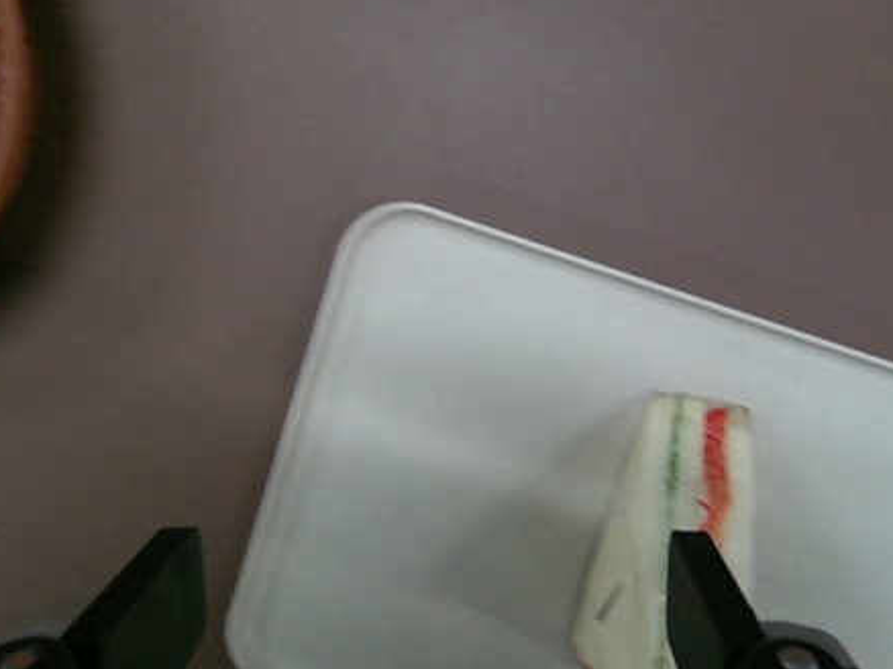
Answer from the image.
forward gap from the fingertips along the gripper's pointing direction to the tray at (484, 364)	227 mm.
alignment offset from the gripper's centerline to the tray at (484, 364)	Right: 5 mm; down: 23 mm.
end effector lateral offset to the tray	Right: 5 mm.
